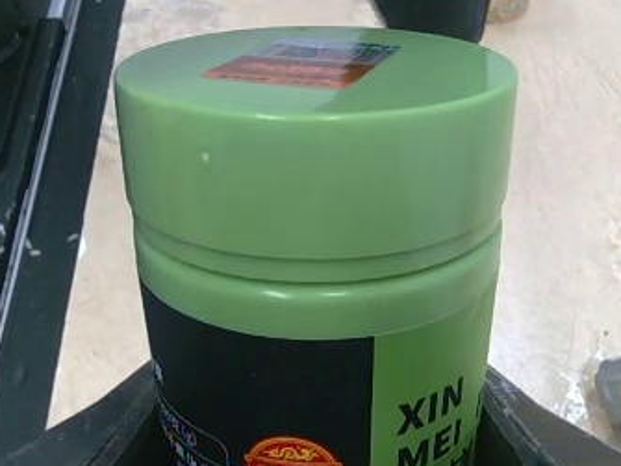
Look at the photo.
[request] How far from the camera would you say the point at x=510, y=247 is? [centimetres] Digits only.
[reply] 38.1
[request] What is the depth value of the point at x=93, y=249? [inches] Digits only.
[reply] 15.8
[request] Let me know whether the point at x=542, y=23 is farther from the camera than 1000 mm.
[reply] No.
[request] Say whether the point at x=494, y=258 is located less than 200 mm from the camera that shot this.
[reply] Yes.
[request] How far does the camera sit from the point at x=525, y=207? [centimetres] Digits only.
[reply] 39.4
